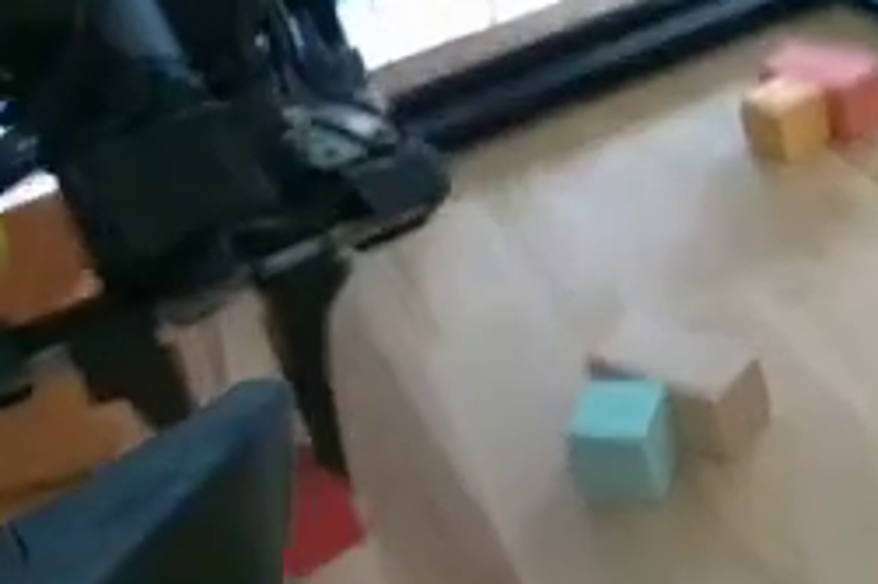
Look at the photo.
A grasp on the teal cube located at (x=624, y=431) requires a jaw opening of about 0.036m.
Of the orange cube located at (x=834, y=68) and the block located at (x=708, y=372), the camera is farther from the orange cube.
